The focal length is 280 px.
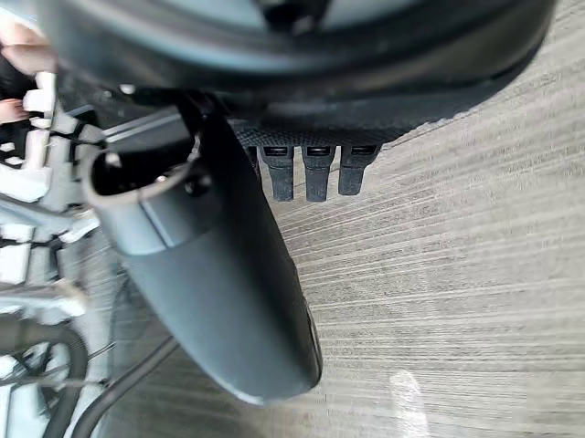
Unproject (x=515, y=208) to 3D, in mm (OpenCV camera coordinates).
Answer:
(401, -29, 506)

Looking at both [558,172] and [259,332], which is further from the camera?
[558,172]

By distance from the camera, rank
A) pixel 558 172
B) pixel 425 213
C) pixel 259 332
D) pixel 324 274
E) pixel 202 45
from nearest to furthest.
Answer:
pixel 202 45
pixel 259 332
pixel 558 172
pixel 425 213
pixel 324 274

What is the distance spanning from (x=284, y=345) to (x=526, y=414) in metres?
0.615

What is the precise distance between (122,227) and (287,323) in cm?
4.4

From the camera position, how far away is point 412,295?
1.942ft

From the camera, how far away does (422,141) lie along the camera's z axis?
0.629m

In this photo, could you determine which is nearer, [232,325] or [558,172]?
[232,325]

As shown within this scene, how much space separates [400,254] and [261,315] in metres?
0.608

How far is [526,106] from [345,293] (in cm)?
53.6

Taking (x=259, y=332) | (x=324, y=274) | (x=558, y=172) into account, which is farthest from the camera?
(x=324, y=274)

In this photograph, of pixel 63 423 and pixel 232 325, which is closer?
pixel 232 325

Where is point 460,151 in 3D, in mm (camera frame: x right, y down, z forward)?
(341, -152, 578)

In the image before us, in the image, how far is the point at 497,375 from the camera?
486 millimetres

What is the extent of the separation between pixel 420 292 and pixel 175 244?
0.617 meters

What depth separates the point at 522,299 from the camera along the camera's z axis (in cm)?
48.1

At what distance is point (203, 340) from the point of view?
2.50 inches

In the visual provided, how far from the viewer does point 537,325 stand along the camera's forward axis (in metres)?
0.463

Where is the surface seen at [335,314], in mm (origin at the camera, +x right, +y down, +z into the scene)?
(96, 228, 694)

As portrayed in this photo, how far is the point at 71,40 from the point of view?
4.4 cm

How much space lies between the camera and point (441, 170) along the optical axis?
0.595m

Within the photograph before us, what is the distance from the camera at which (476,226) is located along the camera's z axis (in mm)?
540

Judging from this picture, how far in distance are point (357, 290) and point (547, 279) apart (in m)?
0.351
